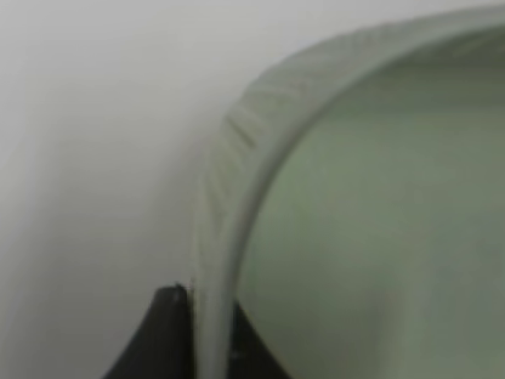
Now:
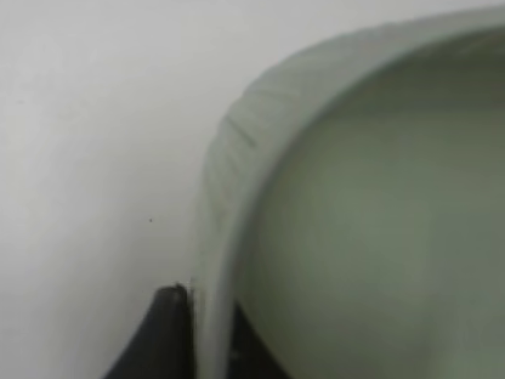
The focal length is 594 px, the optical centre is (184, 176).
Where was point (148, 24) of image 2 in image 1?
[64, 6]
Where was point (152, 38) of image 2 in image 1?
[67, 21]
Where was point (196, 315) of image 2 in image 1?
on the gripper
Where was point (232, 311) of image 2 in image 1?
on the gripper
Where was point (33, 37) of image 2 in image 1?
out of view
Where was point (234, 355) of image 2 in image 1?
on the gripper
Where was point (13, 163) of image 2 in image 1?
out of view
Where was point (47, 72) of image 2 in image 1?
out of view
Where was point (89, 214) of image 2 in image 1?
out of view
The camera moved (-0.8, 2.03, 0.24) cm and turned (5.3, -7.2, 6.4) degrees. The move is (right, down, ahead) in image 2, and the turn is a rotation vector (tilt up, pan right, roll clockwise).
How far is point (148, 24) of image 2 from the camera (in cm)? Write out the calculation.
Match in image 1: (64, 6)
Lens distortion: small
Without the rotation = (64, 6) rotated by (-5.3, 7.2, -6.4) degrees = (127, 76)
Parallax in y = 76 - 24 = 52 px
Pixels from centre = 76 - 176 = -100 px
Depth = (focal length * move down - pixels from centre * move ahead) / parallax = (594 * 2.03 - (-100) * 0.24) / 52 = (1205.82 - (-24)) / 52 = 1229.82 / 52 = 23.7 cm
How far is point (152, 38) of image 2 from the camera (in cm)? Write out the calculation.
Match in image 1: (67, 21)
Lens distortion: small
Without the rotation = (67, 21) rotated by (-5.3, 7.2, -6.4) degrees = (132, 90)
Parallax in y = 90 - 38 = 52 px
Pixels from centre = 90 - 176 = -86 px
Depth = (focal length * move down - pixels from centre * move ahead) / parallax = (594 * 2.03 - (-86) * 0.24) / 52 = (1205.82 - (-20.64)) / 52 = 1226.46 / 52 = 23.6 cm
